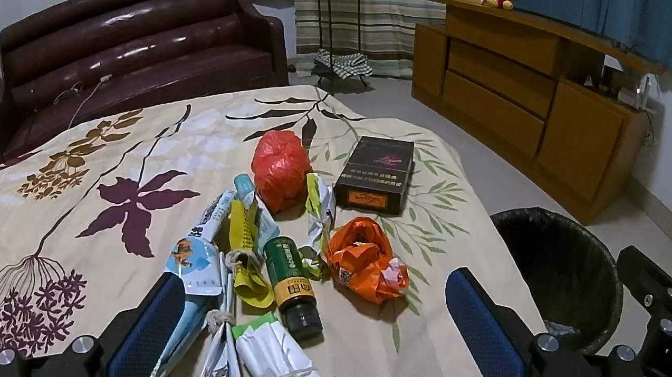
Hey, can you tell me if the dark box seen at x=378, y=168 is narrower than 20 millimeters? Reply YES or NO. NO
The red plastic bag seen at x=281, y=166 wider than 20 millimeters? Reply YES or NO. YES
Which way, up or down in the image, would the dark box seen at x=378, y=168 have to slide to end up at the trash bin seen at x=568, y=270? down
In the camera image, is the red plastic bag seen at x=281, y=166 up or down from the trash bin seen at x=568, y=270? up
in this photo, which way does the red plastic bag seen at x=281, y=166 have to slide to end up at the trash bin seen at x=568, y=270: right or left? right
Which side is the trash bin seen at x=568, y=270 on compared to the dark box seen at x=378, y=168 in the image, right or left? right
